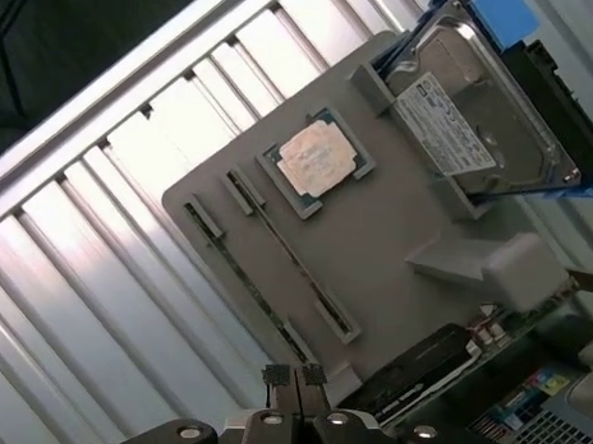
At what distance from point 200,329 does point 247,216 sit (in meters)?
0.09

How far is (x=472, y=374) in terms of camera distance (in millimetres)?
381

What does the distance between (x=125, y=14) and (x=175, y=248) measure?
0.99 meters

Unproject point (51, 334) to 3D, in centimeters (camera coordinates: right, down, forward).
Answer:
(-17.8, 8.3, 35.5)

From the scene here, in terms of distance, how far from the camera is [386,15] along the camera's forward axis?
0.38 metres

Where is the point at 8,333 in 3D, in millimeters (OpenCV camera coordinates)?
(-211, 82, 353)

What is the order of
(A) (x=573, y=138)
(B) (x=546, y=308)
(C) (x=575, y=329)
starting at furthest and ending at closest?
(C) (x=575, y=329) → (B) (x=546, y=308) → (A) (x=573, y=138)

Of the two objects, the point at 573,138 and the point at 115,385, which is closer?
the point at 573,138

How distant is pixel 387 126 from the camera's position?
0.36 metres

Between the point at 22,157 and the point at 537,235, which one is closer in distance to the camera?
the point at 537,235

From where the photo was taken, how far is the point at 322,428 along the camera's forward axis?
10.5 cm

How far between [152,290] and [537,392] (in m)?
0.28

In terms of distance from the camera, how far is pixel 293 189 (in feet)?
1.15

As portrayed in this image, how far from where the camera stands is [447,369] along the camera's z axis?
0.968 ft

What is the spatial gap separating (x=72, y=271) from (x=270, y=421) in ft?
0.97

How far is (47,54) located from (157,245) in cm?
100.9

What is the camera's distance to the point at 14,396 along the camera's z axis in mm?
353

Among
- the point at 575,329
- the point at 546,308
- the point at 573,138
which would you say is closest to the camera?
the point at 573,138

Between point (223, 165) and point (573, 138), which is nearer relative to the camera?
point (573, 138)

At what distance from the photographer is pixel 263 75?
36.8cm

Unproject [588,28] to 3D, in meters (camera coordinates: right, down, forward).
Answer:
(0.217, -0.144, 0.385)

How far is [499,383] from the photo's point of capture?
0.37 m

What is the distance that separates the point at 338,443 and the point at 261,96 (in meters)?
0.30
